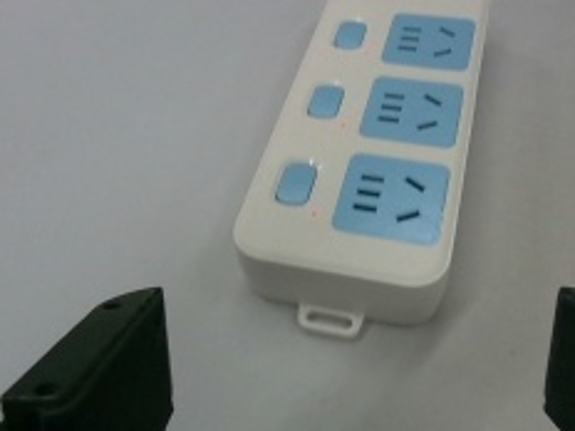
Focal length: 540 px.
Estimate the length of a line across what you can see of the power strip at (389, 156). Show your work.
Actual span ~ 7.0 cm
Edges: (271, 138), (464, 169)
Span in the image = sqrt((464 - 271)**2 + (169 - 138)**2) = 195 px
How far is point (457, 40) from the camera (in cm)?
21.8
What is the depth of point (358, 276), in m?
0.167
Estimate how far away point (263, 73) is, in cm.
26.2
